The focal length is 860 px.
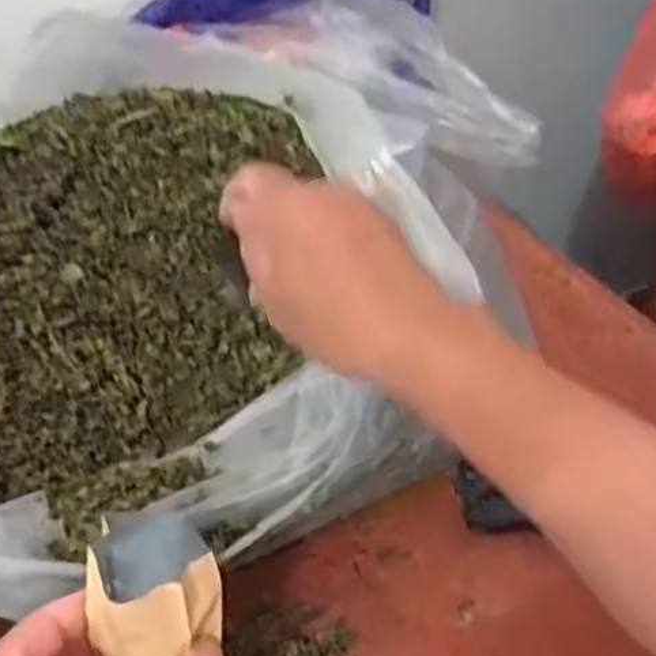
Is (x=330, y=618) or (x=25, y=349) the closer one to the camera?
(x=330, y=618)

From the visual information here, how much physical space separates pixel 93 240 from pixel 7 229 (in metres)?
0.044

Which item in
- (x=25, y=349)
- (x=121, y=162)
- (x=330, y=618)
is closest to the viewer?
(x=330, y=618)

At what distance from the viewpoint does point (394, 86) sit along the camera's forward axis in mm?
672

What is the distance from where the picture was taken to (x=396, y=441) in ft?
1.457

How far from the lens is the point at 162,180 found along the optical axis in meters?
0.534

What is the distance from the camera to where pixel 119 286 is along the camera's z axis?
0.519 metres

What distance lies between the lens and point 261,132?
21.23 inches

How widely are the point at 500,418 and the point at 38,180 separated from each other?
1.038 feet

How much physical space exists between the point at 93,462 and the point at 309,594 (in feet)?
0.431

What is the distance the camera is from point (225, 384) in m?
0.493

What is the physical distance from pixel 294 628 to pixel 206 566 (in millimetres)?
118

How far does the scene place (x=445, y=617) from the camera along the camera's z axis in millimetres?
421

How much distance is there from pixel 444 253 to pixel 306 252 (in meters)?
0.099

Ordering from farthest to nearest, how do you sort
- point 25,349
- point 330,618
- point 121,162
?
point 121,162, point 25,349, point 330,618

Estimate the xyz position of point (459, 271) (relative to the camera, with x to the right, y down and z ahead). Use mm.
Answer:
(69, -29, 445)

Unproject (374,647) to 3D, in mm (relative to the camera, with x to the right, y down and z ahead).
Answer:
(24, 157, 414)

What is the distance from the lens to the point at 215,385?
496mm

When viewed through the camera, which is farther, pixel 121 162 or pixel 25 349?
pixel 121 162

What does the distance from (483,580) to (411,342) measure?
0.500 ft

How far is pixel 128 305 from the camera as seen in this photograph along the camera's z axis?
508 millimetres

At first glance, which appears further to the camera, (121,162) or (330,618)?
(121,162)

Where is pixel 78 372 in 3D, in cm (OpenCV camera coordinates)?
(-13.0, 2.5, 48.6)
